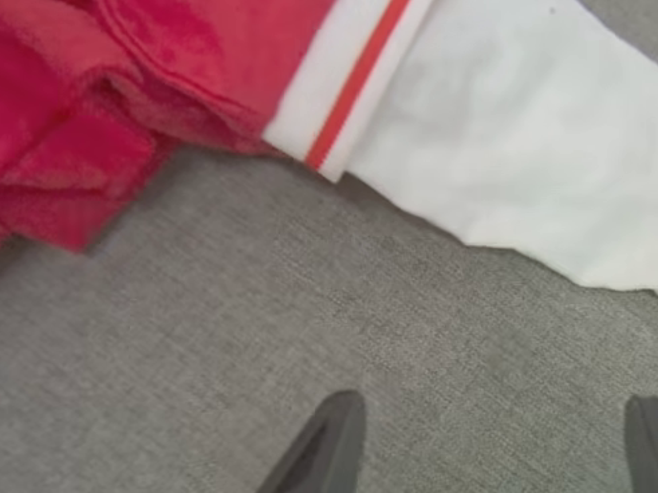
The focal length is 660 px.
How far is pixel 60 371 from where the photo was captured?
6.73 inches

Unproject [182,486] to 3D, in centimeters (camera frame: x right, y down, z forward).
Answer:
(-3.3, 5.6, 16.2)

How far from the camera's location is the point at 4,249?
18.0 centimetres

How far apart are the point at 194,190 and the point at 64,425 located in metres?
0.07

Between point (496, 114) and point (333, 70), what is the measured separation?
0.141ft

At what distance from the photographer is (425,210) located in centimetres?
17.1

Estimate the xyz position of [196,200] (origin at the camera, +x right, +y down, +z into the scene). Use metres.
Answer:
(-0.033, -0.012, 0.186)

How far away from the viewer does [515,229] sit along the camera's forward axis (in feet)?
0.55

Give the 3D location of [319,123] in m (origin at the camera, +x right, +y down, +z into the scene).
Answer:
(-0.002, -0.027, 0.151)

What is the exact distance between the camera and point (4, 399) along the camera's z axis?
6.65 inches

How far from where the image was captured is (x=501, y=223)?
16.9 centimetres

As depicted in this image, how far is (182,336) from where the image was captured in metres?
0.17

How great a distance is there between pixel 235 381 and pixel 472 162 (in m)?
0.08

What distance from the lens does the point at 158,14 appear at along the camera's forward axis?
0.509 ft

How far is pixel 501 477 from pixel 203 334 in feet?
0.27

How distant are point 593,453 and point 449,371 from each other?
0.04 m

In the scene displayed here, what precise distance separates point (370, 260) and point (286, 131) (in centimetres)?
4.5

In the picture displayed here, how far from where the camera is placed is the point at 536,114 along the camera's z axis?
16.8 cm
